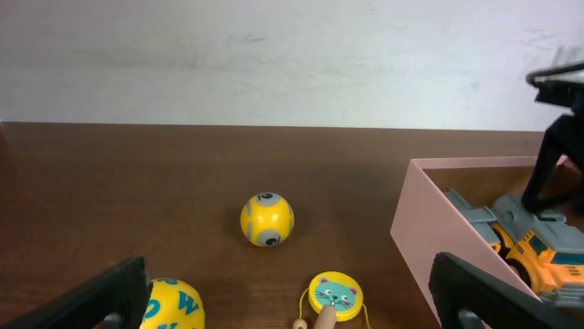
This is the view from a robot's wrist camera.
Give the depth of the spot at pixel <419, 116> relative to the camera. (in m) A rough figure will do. 0.63m
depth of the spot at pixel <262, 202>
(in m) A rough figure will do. 0.31m
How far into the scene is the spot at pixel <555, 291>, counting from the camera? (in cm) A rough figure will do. 24cm
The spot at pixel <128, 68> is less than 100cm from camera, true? yes
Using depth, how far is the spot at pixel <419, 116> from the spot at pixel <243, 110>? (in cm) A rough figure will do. 37cm
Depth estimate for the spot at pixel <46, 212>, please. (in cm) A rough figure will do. 36cm
